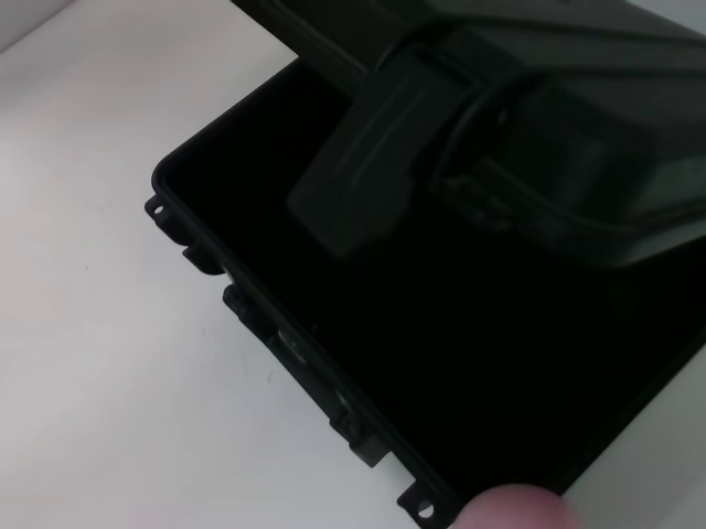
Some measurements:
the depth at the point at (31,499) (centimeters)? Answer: 40.2 cm.
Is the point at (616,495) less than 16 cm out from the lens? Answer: No.
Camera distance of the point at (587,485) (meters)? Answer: 0.335 m.
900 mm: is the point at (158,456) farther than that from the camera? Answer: No.
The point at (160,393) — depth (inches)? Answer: 16.4 in.
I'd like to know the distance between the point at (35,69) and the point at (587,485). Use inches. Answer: 22.4 in.
